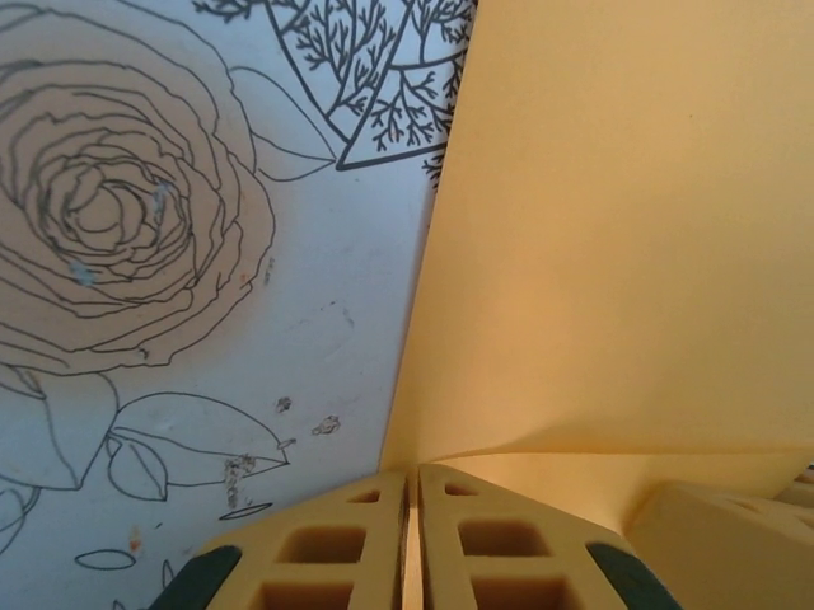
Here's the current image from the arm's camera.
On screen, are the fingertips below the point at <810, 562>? No.
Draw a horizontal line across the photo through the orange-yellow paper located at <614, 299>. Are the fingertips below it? Yes.
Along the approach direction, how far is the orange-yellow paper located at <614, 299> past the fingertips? About 23 mm.
